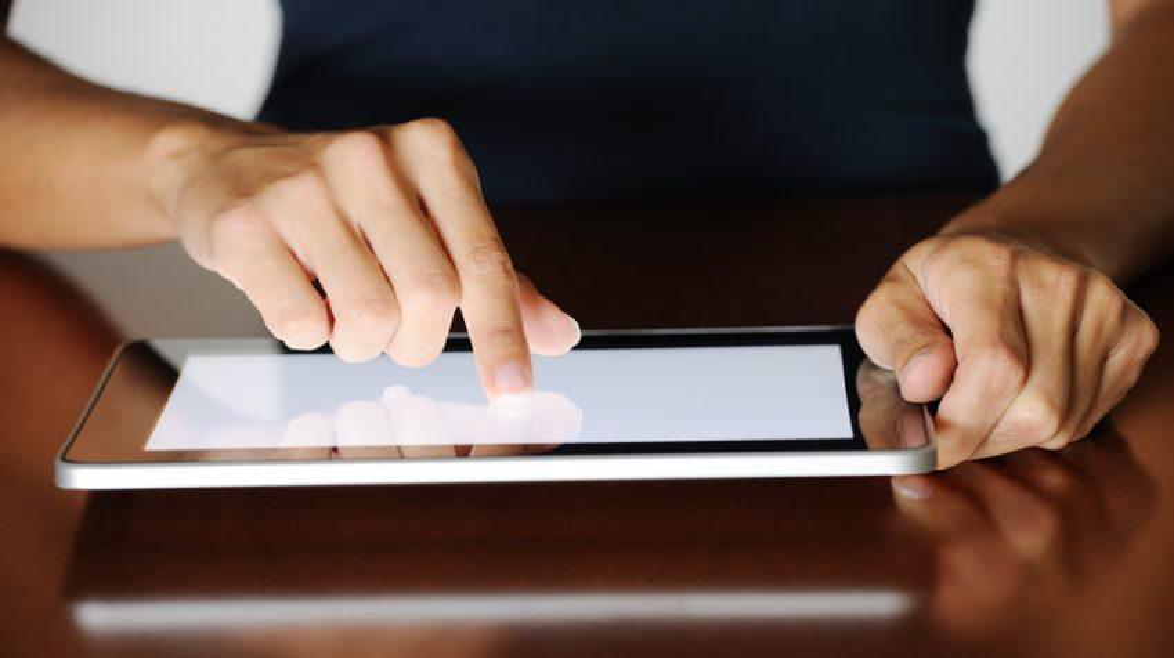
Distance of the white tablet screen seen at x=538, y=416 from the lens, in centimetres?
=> 52
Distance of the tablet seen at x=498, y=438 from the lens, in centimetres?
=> 51
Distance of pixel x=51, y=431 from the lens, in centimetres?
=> 55
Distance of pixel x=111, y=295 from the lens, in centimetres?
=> 65
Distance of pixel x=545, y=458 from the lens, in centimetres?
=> 49
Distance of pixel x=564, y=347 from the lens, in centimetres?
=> 55
